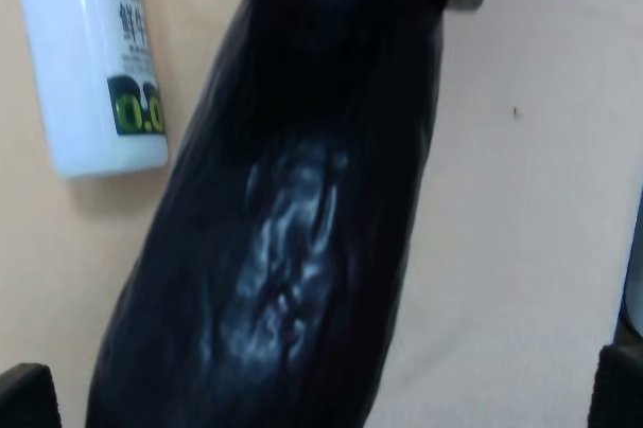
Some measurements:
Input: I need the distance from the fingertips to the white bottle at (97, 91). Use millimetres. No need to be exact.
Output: 214mm.
